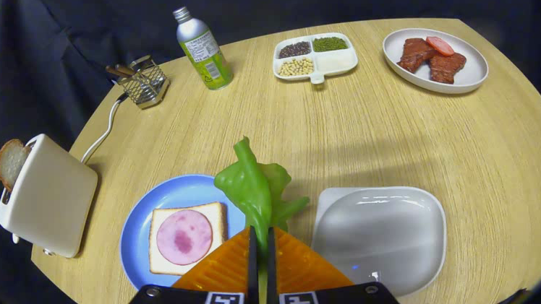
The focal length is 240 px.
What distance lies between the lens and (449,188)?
210mm

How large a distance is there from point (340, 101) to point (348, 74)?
0.245 feet

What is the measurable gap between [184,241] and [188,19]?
1.281 feet

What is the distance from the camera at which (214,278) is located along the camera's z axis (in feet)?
0.293

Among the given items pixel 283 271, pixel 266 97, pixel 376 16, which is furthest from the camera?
pixel 376 16

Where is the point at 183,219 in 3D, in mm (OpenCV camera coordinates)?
(-102, 93, 259)

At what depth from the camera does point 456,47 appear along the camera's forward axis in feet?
1.007

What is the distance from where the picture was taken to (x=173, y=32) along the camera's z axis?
2.182ft

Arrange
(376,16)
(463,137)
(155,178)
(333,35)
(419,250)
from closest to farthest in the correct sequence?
(419,250), (463,137), (155,178), (333,35), (376,16)

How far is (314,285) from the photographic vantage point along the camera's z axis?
8.4 centimetres

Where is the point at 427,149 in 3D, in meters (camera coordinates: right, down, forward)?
(0.192, 0.001, 0.246)

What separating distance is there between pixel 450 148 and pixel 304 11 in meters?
0.541

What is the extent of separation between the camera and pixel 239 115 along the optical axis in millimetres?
384

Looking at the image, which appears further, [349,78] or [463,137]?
[349,78]

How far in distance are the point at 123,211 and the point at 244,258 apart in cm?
32.0

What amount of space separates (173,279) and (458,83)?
50.5 cm

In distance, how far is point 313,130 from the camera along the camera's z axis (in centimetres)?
31.9

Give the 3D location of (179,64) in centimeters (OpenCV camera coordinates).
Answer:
(-26.5, -28.7, 60.7)

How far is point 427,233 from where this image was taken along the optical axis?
184 millimetres

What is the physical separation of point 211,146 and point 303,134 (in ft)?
0.466

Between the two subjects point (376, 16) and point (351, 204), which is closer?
point (351, 204)

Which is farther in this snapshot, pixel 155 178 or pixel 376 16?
pixel 376 16

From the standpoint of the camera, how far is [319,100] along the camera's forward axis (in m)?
0.351
